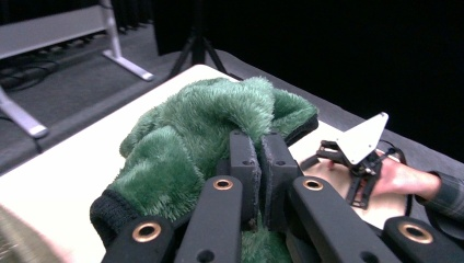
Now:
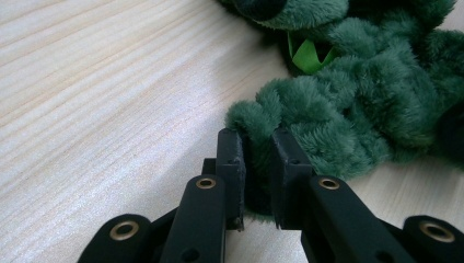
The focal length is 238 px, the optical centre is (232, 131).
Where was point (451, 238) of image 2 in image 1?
on the gripper
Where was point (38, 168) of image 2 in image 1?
out of view
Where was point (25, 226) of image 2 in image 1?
out of view
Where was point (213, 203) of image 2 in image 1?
on the gripper
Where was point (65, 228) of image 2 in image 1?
out of view
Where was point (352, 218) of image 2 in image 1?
on the gripper
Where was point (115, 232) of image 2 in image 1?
on the gripper
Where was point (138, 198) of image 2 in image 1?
out of view
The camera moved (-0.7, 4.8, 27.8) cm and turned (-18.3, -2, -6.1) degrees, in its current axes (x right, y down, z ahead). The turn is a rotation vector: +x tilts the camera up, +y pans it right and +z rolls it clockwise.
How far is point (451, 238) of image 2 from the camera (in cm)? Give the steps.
Match in image 1: it moves with the camera, so can't triangulate
Depth ≈ 5.4 cm
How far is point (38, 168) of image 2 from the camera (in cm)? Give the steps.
Match in image 1: out of view, so can't triangulate
Depth ≈ 9.8 cm
